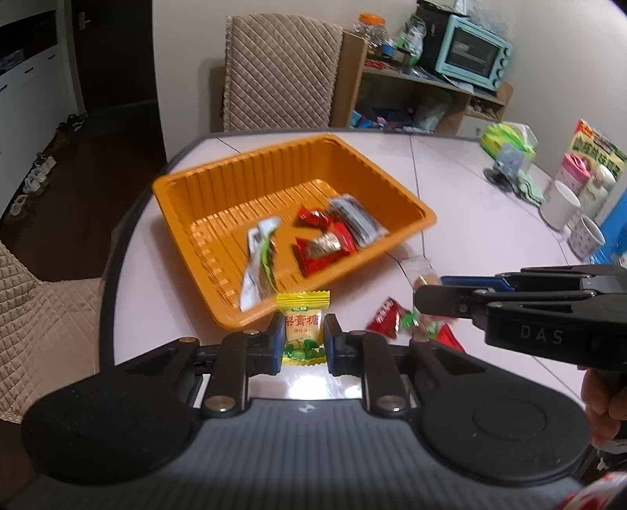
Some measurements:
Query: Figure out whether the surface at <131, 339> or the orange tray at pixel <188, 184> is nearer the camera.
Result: I'd say the surface at <131, 339>.
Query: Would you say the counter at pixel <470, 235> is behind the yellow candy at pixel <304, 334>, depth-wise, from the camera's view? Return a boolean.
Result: true
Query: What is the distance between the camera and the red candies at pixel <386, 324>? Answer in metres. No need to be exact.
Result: Roughly 0.28 metres.
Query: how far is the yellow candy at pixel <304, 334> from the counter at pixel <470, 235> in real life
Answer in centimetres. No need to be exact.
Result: Roughly 39 centimetres in a straight line.
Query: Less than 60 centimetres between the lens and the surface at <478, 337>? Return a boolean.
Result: true
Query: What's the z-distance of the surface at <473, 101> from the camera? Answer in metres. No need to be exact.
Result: Around 1.16 metres.
